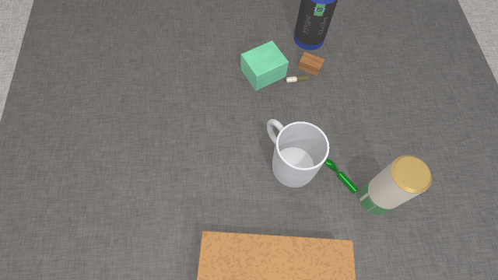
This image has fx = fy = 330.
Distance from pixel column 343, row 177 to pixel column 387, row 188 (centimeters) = 11
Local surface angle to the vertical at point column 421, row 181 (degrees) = 90
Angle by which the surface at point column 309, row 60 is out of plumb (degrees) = 89
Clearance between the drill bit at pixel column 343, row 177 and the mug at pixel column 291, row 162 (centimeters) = 1
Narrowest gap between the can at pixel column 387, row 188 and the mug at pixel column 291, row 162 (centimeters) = 8
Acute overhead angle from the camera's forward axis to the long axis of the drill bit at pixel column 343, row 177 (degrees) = 41
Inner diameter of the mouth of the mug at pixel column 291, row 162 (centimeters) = 7
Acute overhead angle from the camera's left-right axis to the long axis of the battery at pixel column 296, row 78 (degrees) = 9
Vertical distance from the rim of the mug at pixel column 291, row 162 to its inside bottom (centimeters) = 9
